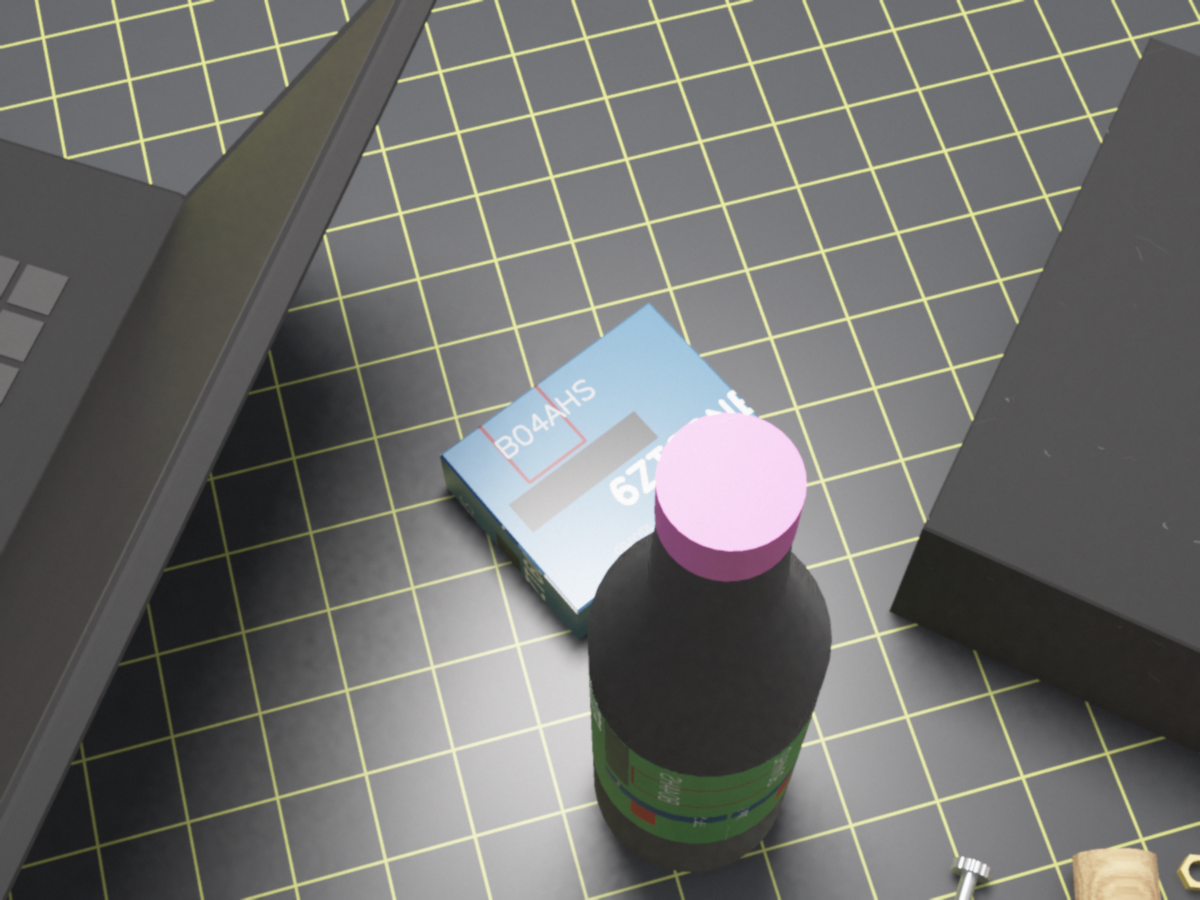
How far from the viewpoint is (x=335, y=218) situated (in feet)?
2.166

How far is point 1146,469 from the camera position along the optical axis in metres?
0.536

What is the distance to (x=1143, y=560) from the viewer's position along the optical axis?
1.721 ft

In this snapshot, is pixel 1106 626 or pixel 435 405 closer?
pixel 1106 626

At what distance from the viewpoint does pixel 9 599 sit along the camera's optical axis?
51.8cm

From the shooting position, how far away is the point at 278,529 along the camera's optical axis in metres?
0.610

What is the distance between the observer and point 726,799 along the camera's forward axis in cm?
48.0

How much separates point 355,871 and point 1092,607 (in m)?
0.235

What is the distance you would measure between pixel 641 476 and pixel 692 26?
7.93 inches

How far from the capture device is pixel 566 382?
602mm

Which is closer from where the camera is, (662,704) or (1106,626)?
(662,704)

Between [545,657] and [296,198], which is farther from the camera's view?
[545,657]

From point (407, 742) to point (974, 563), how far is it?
186 mm

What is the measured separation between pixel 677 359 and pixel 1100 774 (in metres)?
0.189

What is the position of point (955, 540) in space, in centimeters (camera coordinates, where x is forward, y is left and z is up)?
(52.8, -10.3, -2.6)

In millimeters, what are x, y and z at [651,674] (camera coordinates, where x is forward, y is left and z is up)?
(423, -12, -52)

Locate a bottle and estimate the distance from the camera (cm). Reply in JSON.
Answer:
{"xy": [707, 651], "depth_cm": 40.8}

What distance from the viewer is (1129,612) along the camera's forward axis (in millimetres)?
518
